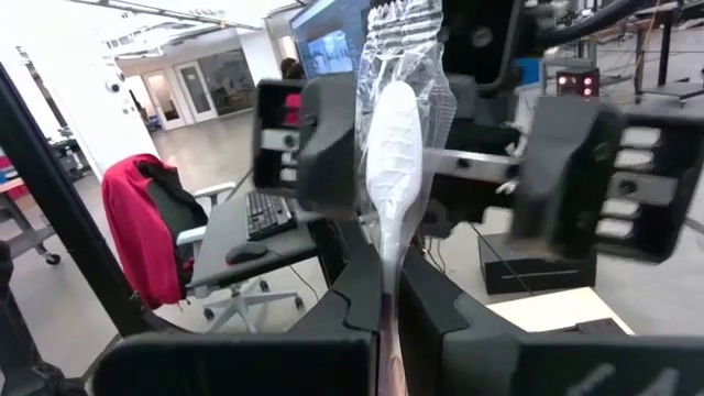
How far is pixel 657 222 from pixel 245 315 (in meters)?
2.17

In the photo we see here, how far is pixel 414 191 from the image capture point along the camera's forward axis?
93mm

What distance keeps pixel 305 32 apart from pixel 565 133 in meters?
1.17

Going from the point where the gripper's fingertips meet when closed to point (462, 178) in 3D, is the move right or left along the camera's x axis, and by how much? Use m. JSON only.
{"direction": "right", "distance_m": 0.038}

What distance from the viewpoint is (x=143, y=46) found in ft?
15.49

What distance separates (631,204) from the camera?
0.14 metres

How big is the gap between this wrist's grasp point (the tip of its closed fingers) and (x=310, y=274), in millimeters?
2430

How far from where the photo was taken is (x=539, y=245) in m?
0.13

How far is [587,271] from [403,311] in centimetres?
211.5

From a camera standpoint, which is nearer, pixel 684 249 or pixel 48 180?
pixel 48 180

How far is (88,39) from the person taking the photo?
3492 mm

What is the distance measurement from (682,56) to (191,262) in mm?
6147

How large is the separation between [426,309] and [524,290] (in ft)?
6.71

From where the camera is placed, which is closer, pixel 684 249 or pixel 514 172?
pixel 514 172

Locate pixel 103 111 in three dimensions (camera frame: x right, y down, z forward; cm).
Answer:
(-253.2, -90.5, 362.0)

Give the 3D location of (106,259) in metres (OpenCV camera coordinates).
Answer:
(-0.336, 0.080, 0.485)

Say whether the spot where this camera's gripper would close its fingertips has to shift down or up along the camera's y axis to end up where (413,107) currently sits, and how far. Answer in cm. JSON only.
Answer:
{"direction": "up", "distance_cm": 4.4}

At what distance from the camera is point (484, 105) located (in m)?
0.16

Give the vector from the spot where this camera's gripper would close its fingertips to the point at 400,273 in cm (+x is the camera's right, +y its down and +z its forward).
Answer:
(0.1, -0.1, -2.3)

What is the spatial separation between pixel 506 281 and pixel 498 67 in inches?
75.73

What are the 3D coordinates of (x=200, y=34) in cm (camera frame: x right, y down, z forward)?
(-210.4, -230.4, 494.0)

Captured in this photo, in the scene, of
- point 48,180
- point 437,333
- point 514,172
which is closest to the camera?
point 437,333

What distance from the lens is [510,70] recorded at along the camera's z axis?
0.520ft

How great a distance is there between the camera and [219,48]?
5.10 meters

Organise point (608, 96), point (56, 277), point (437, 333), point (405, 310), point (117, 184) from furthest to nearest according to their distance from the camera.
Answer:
point (608, 96)
point (56, 277)
point (117, 184)
point (405, 310)
point (437, 333)

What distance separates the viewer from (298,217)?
1.01 metres

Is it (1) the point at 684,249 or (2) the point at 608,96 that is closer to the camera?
(1) the point at 684,249
